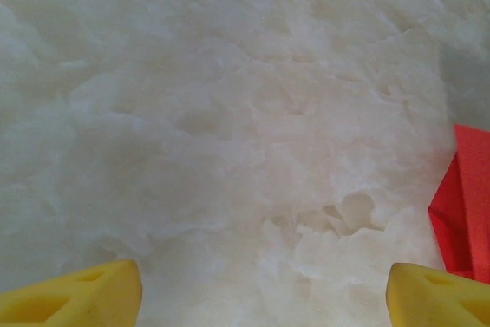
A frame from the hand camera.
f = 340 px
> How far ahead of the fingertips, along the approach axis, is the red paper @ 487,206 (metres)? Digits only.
0.123
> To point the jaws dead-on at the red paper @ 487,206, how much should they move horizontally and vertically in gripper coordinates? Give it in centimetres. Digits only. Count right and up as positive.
(15.2, -6.0)
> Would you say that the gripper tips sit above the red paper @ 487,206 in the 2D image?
no
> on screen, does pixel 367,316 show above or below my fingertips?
below
